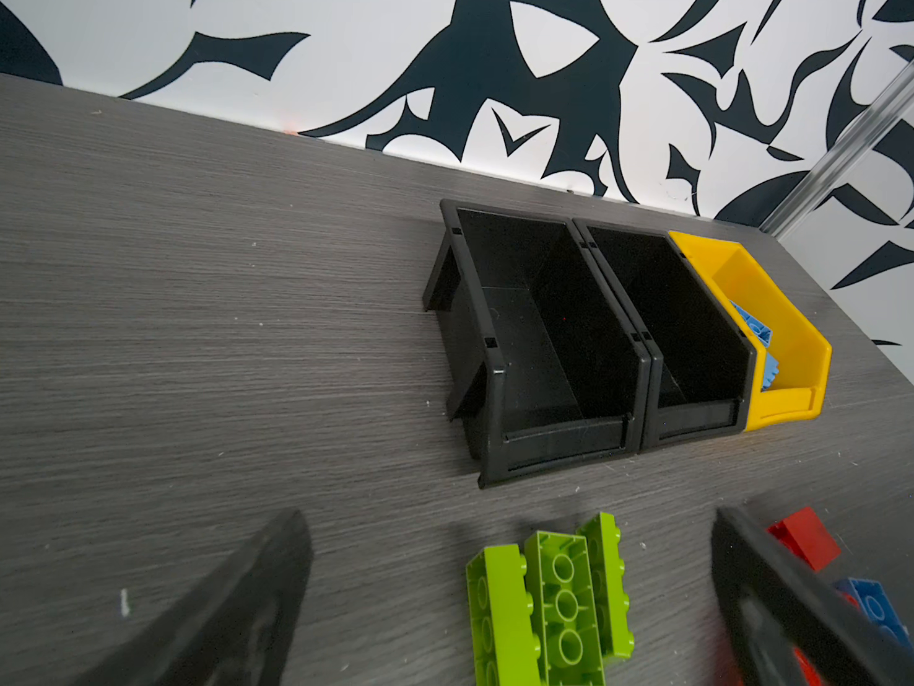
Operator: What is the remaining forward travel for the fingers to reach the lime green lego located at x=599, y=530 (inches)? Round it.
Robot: 4 in.
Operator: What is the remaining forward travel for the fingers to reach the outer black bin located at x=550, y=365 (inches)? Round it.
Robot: 9 in.
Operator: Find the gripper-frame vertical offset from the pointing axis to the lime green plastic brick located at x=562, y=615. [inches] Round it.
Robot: Down: 6 in.
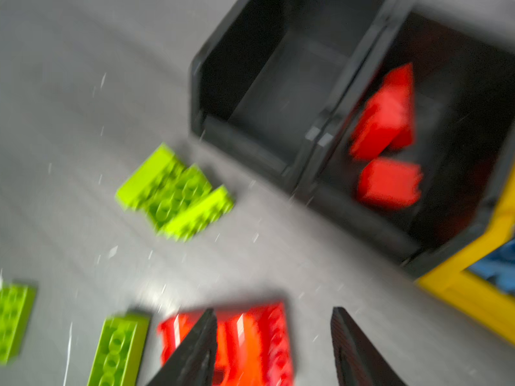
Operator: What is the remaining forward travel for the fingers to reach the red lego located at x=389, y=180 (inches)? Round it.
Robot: 4 in.
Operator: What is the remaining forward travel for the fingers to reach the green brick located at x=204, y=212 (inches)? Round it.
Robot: 4 in.
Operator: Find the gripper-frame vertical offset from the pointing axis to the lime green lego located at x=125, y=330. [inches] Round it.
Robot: Down: 4 in.
